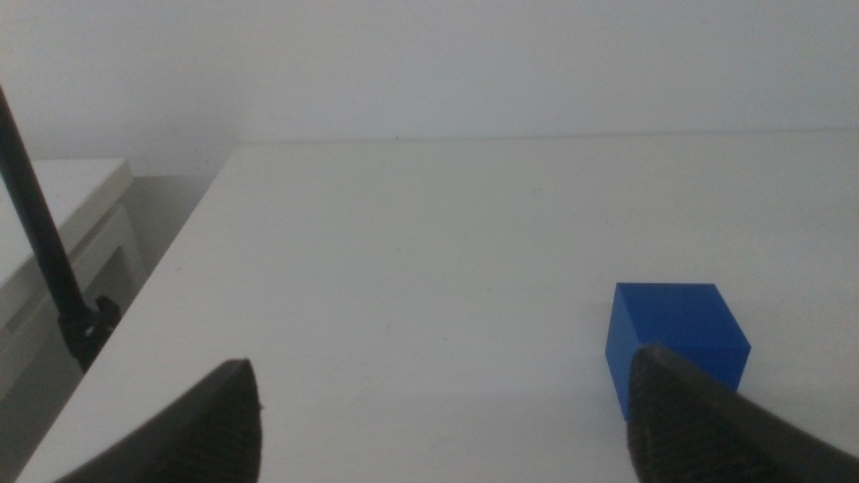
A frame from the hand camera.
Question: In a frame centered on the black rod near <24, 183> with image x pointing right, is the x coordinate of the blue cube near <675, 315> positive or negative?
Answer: positive

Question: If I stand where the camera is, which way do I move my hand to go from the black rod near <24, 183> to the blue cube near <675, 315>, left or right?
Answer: right

